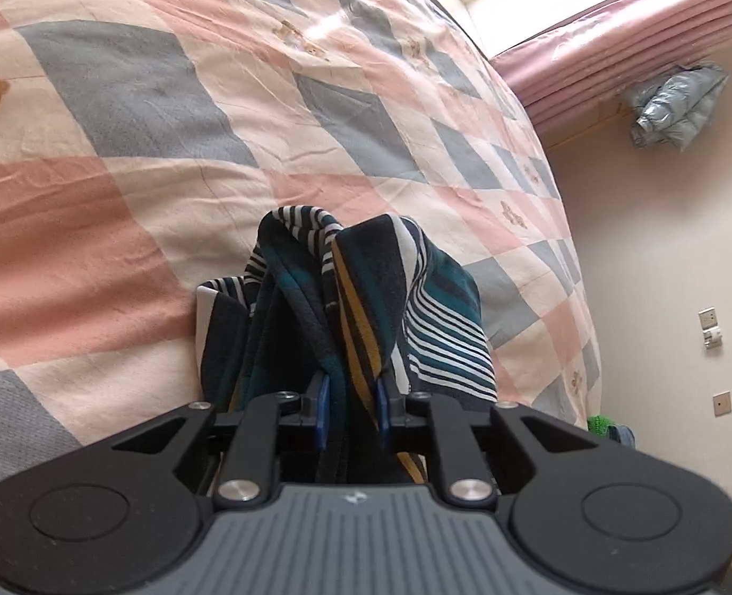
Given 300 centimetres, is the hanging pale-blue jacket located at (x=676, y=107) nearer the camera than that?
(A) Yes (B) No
(A)
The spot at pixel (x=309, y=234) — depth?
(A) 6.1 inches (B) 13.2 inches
(A)
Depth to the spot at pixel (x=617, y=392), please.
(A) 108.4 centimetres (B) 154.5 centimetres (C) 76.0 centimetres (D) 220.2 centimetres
(B)
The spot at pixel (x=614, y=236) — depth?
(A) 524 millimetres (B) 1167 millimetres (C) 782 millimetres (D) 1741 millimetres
(D)
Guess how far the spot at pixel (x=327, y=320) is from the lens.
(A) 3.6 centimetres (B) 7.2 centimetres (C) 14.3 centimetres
(C)
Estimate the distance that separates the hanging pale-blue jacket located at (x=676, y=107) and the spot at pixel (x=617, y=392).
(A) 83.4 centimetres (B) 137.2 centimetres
(B)
